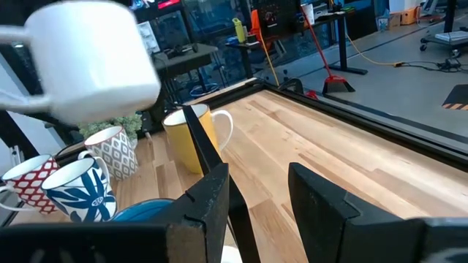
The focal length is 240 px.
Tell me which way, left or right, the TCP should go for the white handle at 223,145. left
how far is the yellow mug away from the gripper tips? 37.9cm
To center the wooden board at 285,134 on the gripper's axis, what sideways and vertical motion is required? 9.3cm right / 13.6cm down
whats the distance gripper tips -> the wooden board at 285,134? 43.3cm
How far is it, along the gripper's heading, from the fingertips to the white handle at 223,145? 36.2cm
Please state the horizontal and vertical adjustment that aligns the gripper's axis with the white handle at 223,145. 4.4cm left / 14.6cm down
